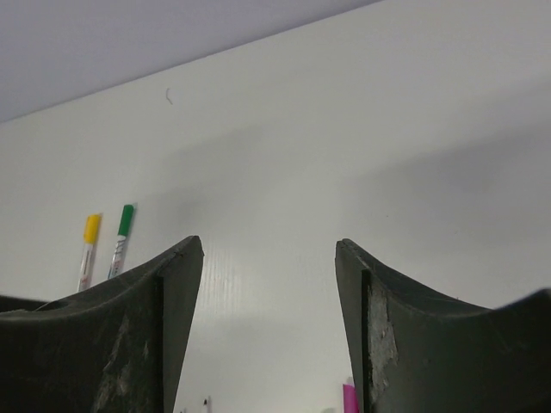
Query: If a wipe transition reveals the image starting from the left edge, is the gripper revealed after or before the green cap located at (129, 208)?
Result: after
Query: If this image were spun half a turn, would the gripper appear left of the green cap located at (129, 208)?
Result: yes
